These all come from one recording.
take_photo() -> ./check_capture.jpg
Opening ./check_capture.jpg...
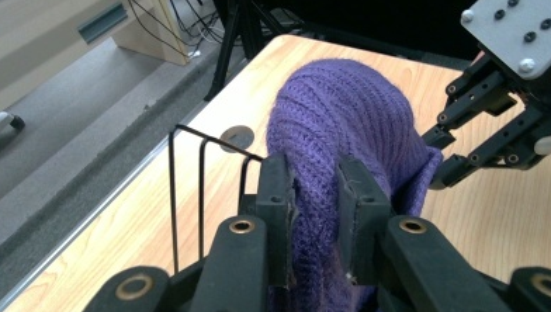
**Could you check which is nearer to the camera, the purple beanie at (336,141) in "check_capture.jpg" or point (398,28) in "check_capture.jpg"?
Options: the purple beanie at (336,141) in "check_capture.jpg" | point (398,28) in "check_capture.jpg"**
the purple beanie at (336,141) in "check_capture.jpg"

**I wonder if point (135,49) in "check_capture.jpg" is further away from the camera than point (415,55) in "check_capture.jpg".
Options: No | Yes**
Yes

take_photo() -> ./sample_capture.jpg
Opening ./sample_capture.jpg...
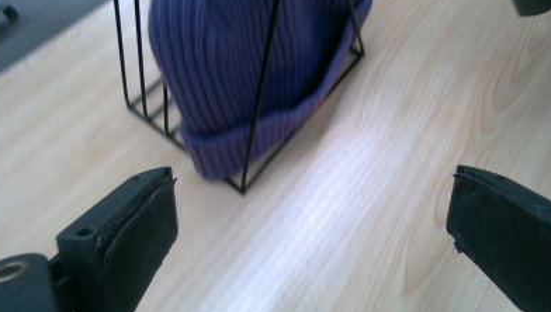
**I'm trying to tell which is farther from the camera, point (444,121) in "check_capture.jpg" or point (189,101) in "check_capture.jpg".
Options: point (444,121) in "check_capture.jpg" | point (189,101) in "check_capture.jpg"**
point (189,101) in "check_capture.jpg"

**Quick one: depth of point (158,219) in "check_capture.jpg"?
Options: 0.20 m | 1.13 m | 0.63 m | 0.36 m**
0.36 m

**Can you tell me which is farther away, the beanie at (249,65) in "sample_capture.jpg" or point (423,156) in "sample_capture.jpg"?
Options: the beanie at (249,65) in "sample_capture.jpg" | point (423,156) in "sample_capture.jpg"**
point (423,156) in "sample_capture.jpg"

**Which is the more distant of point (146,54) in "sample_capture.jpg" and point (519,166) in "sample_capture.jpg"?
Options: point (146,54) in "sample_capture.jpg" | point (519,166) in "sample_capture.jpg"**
point (146,54) in "sample_capture.jpg"

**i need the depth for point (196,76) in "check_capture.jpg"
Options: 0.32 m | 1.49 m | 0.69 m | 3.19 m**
1.49 m

